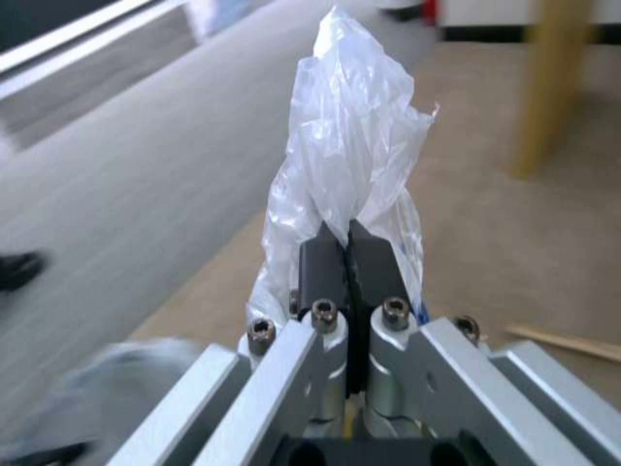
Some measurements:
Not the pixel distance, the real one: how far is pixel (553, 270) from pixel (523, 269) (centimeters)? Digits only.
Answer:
4.8
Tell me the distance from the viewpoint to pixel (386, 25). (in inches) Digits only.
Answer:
67.8
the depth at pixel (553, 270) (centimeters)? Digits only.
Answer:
57.9
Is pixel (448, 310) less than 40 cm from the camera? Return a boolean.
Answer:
false
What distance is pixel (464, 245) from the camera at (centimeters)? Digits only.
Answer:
67.2
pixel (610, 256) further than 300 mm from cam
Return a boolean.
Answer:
true
